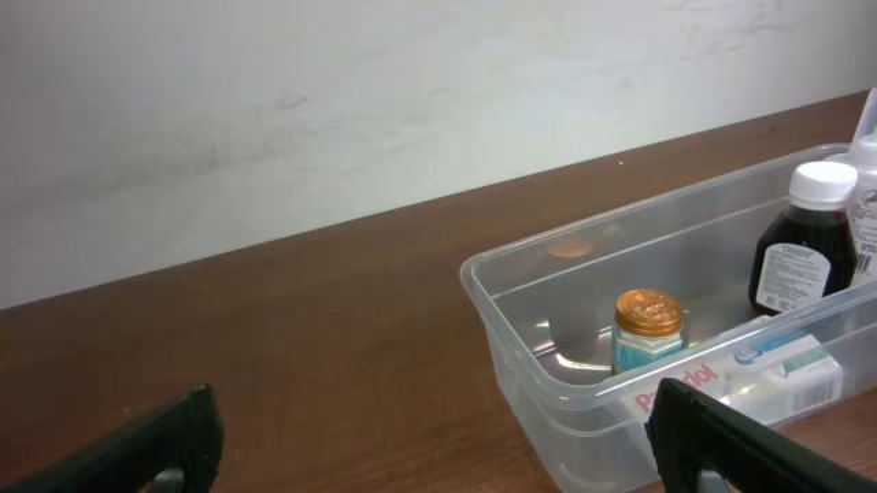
### How much left-right adjustment before the fingers are lined up with the gold-lidded jar?
Right by 13.3 cm.

### How much further along its pointing direction must the tool tip go to reach the level of the white cap @ (824, 178)?
~18.8 cm.

### gripper has to go left to reach the white cap @ (824, 178)?
No.

